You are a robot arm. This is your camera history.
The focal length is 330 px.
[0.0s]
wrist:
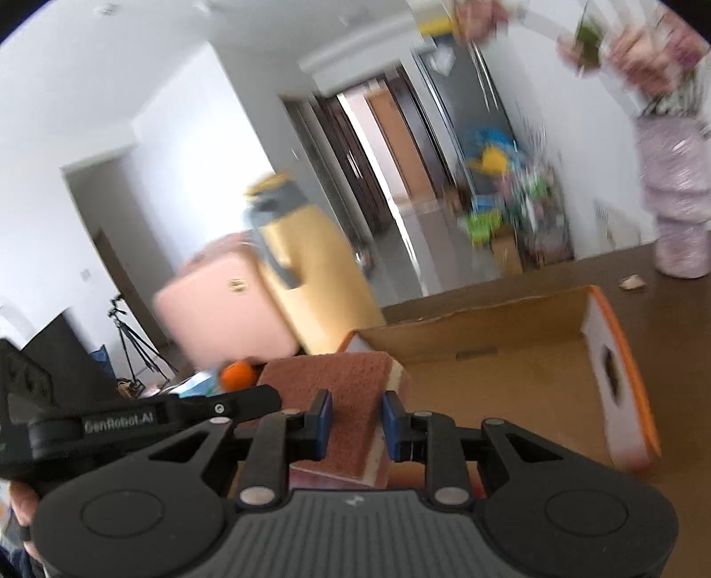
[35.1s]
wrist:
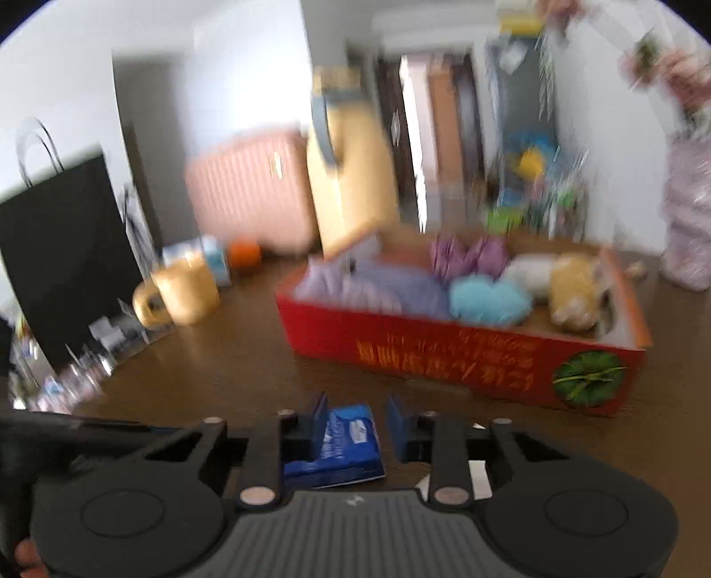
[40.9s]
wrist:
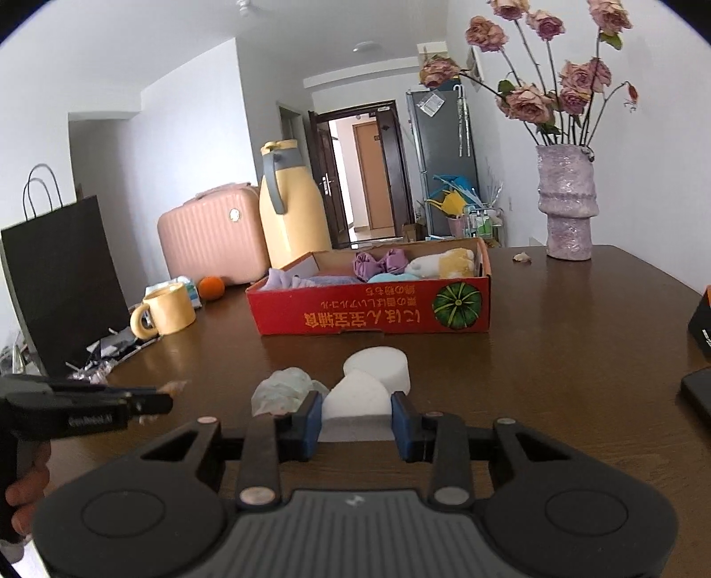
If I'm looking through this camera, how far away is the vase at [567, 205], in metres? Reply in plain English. 0.52 m, roughly.
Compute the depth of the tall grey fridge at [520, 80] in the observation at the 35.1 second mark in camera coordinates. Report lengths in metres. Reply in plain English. Looks like 1.97 m.
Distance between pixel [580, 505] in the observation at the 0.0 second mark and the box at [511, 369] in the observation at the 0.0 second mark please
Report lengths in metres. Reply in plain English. Best guess: 0.34 m.
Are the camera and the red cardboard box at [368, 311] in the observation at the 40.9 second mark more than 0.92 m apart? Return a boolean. False
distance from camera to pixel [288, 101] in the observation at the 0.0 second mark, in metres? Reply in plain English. The depth is 3.01 m.
